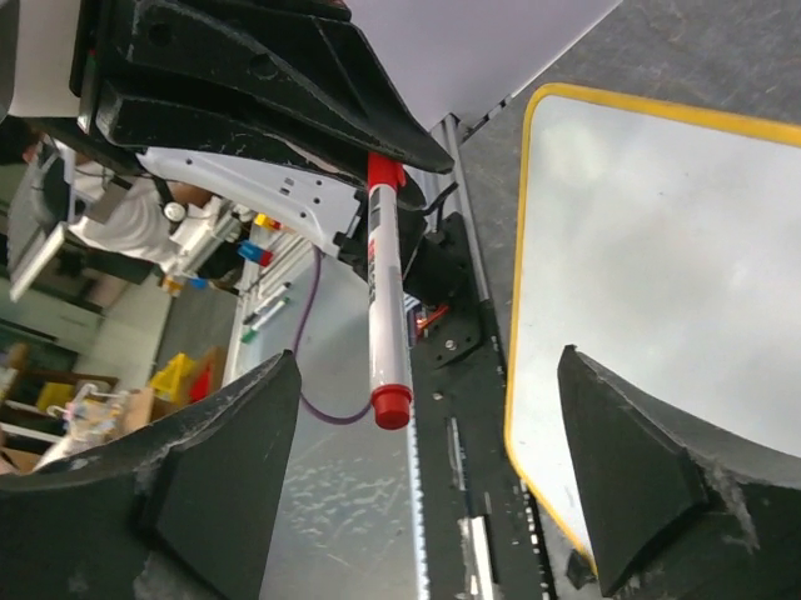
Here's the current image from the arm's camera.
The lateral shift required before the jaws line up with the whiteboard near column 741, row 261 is 0.113 meters right.
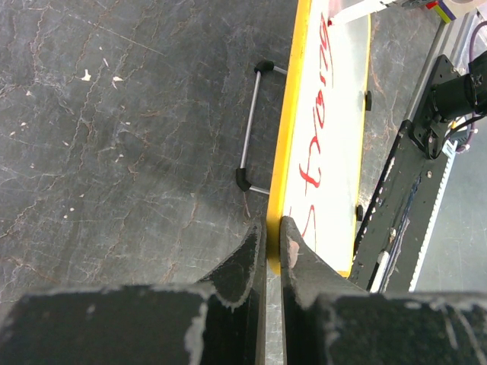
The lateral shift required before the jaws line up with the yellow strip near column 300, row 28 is 0.014 meters right.
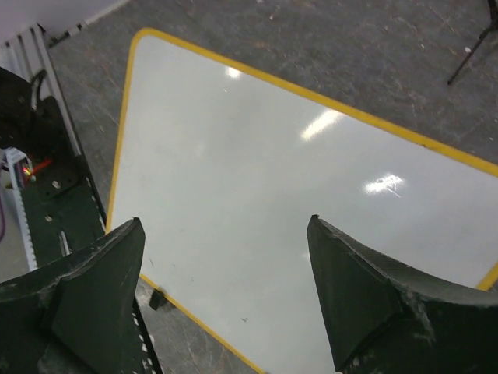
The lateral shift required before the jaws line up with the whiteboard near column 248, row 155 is 0.017 meters right.
